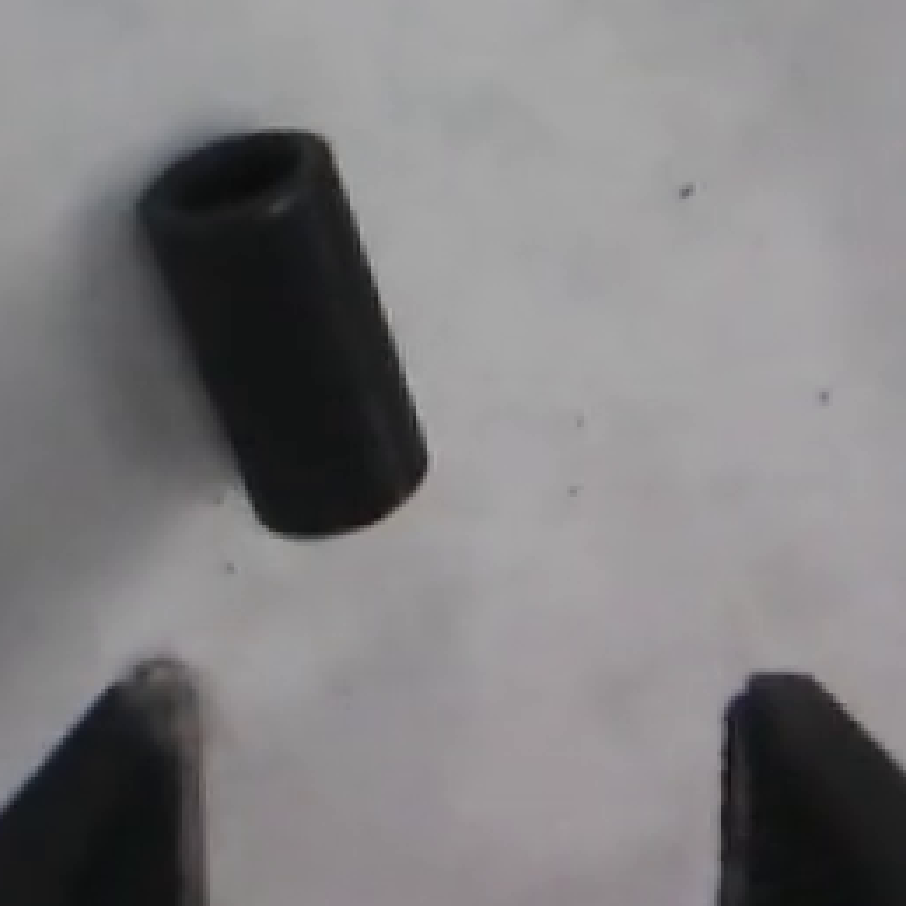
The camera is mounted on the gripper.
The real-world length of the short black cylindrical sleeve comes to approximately four centimetres.
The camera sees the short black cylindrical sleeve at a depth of fifteen centimetres.
